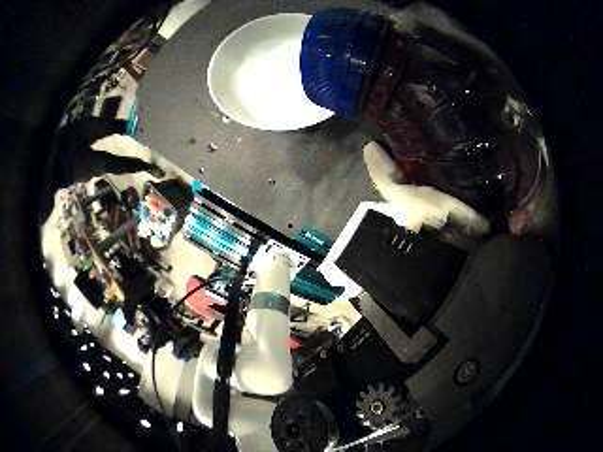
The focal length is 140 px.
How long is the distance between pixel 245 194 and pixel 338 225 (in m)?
0.187

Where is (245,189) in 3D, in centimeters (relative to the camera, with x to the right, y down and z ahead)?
(-10.0, -6.2, 26.0)

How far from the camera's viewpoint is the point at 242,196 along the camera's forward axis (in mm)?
266

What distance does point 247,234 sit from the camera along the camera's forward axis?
39.8 cm

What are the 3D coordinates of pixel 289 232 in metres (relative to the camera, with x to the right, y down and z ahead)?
(-0.022, 0.020, 0.296)

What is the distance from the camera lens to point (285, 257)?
1.403ft

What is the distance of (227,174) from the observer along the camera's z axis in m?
0.248

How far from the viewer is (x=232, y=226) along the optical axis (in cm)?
38.7

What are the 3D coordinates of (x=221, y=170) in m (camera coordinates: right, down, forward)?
(-0.147, -0.098, 0.245)

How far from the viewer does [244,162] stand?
240 mm

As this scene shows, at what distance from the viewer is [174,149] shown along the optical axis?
0.221 metres

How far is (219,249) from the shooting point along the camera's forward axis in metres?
0.439

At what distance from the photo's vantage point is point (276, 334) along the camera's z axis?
250 millimetres
